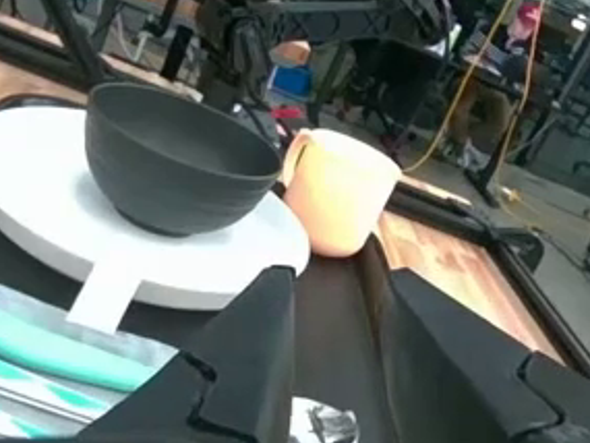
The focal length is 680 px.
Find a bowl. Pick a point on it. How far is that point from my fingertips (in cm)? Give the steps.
Where the fingertips would meet: pixel (353, 303), depth ≈ 10.9 cm
Bowl: pixel (179, 162), depth ≈ 43.1 cm
Forward = object depth − fingertip depth = 43.1 − 10.9 = 32.2 cm
Right of the fingertips ≈ -8.0 cm
Down from the fingertips ≈ -3.5 cm
Straight-line distance = √(forward² + right² + down²) = √(32.2² + (-8.0)² + (-3.5)²) = 33.4 cm
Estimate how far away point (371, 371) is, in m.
0.461
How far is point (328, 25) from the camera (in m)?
0.759
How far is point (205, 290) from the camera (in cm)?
41.6
